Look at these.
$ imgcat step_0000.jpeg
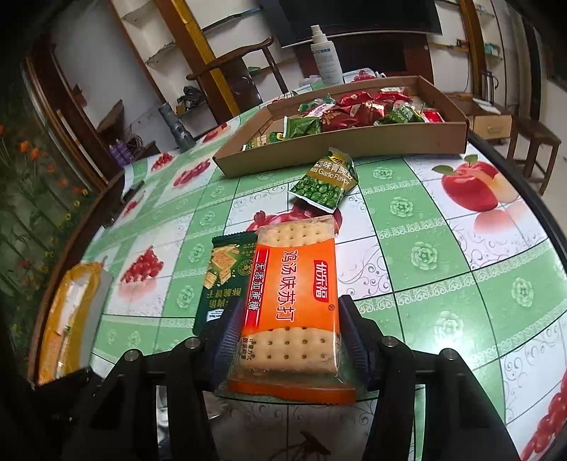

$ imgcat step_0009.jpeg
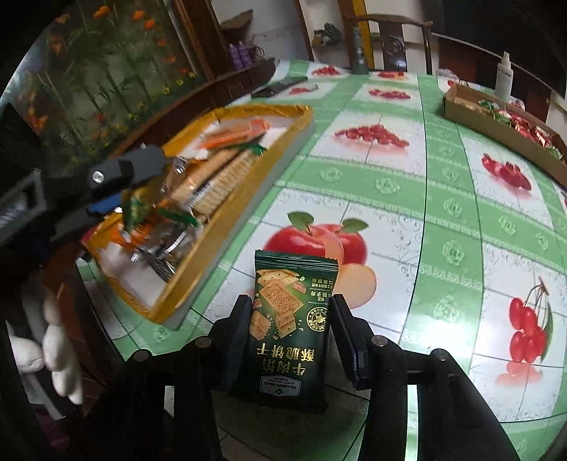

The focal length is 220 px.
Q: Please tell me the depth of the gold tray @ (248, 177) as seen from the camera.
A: 171 mm.
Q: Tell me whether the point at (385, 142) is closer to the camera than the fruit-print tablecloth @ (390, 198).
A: No.
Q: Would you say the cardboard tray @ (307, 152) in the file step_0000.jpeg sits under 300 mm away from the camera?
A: Yes.
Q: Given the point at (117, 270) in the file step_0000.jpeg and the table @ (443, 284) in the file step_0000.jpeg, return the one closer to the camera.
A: The table @ (443, 284) in the file step_0000.jpeg.
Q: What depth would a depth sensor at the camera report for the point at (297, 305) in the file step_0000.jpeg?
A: 117 mm.
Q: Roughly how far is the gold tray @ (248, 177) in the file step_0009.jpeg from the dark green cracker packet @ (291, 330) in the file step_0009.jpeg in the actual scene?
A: 124 mm.
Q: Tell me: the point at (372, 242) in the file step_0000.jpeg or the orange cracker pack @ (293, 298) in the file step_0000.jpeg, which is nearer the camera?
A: The orange cracker pack @ (293, 298) in the file step_0000.jpeg.
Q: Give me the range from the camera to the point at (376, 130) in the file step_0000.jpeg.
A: 170 mm.
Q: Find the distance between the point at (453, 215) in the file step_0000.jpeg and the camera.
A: 131 mm.
